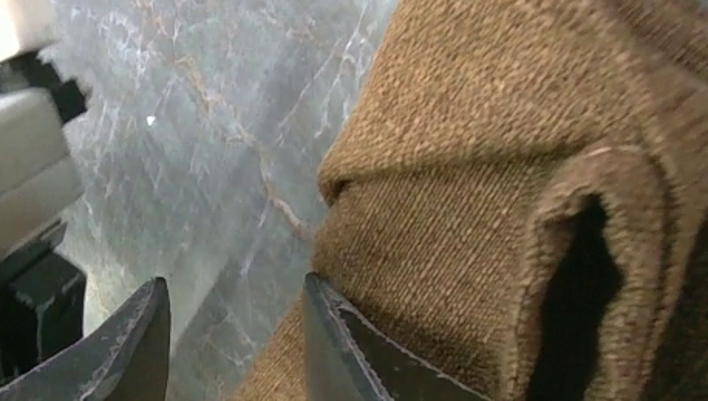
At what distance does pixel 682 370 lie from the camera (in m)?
0.098

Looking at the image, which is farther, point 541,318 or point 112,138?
point 112,138

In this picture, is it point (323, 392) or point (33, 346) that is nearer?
point (323, 392)

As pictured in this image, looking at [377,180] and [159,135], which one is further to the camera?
[159,135]

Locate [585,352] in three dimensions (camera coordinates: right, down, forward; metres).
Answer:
(0.033, 0.022, 0.102)

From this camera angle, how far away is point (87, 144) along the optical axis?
0.925 ft

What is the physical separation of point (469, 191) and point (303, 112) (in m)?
0.064

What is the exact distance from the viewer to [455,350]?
121 mm

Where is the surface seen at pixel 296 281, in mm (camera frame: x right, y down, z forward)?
(-15, 20, 167)

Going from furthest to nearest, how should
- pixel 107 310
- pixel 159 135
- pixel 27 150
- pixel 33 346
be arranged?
pixel 107 310
pixel 159 135
pixel 33 346
pixel 27 150

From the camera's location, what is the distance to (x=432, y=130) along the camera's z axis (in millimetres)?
117

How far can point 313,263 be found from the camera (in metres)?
0.148

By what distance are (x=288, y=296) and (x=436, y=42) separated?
3.12 inches

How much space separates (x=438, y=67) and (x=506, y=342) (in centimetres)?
4.6

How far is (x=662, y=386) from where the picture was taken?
0.099 m

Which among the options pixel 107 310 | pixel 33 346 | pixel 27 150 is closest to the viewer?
pixel 27 150

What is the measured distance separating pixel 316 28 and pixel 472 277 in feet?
0.262

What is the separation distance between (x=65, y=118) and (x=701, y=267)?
0.375 feet

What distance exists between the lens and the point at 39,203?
0.122 metres

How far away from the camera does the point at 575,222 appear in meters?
0.098

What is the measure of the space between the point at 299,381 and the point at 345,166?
52 millimetres

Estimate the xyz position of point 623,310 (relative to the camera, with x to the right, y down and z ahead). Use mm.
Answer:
(34, 14, 93)

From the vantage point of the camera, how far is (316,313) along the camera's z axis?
0.125 meters
